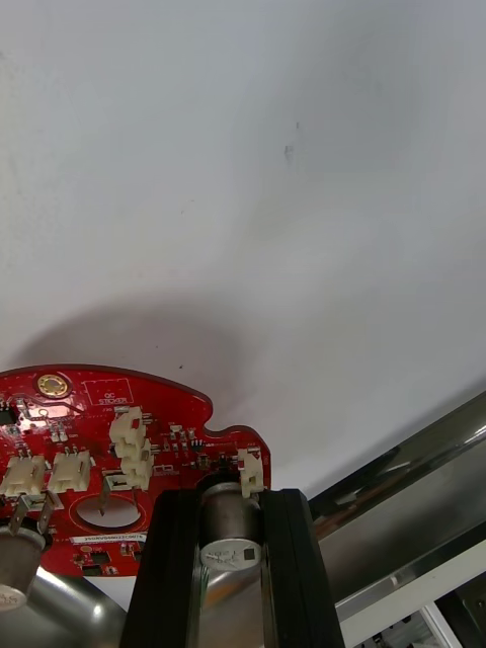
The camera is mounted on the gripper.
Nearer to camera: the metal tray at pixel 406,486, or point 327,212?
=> point 327,212
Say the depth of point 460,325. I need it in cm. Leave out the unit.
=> 13.3
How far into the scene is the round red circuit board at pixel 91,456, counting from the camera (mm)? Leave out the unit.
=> 108
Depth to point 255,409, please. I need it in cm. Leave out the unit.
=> 13.2
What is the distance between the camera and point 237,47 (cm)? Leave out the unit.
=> 9.1
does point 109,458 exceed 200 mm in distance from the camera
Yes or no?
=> No
